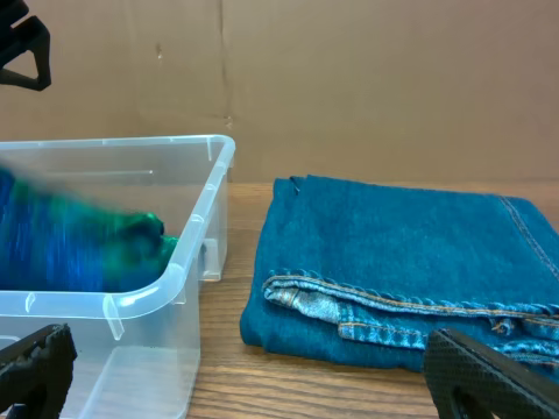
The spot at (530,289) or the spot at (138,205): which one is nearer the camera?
The spot at (530,289).
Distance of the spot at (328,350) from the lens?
30.1cm.
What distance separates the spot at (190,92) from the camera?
58.3cm.
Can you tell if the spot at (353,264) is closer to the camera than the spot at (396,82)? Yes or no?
Yes.
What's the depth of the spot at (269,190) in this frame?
61.1cm.
